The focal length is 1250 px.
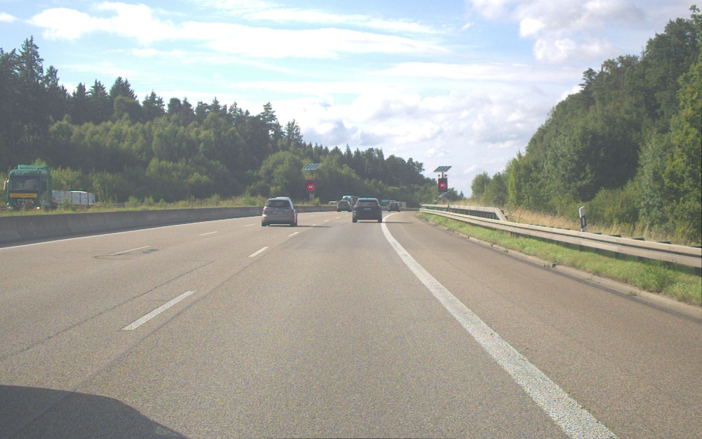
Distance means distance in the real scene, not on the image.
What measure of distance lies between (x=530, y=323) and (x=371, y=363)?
420 centimetres

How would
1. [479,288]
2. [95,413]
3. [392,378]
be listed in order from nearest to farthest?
[95,413], [392,378], [479,288]

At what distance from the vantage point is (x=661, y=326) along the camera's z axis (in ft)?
48.8

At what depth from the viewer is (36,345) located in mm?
12522

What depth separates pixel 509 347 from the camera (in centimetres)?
1261

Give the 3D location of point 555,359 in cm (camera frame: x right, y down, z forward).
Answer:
(195, 135, 1178)

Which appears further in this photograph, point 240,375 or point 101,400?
point 240,375

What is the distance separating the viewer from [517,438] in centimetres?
786

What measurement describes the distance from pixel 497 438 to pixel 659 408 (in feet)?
5.70

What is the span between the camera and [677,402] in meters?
9.40

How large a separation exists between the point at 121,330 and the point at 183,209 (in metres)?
60.8

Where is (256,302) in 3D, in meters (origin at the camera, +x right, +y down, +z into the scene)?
(-1.29, 1.23, 17.67)

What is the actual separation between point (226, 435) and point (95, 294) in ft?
36.4

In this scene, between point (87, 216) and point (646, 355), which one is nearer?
point (646, 355)

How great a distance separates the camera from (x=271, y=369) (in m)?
10.9

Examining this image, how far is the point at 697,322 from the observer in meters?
15.4

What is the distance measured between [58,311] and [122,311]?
80 centimetres

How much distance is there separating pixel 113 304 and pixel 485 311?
5048 millimetres

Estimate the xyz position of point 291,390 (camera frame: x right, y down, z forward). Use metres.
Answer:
(-0.44, 1.35, 9.71)

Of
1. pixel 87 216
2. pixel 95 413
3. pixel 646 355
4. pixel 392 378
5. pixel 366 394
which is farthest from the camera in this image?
pixel 87 216

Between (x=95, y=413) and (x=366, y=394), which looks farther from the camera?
(x=366, y=394)

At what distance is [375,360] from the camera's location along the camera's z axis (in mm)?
11448

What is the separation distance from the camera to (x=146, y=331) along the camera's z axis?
13708mm
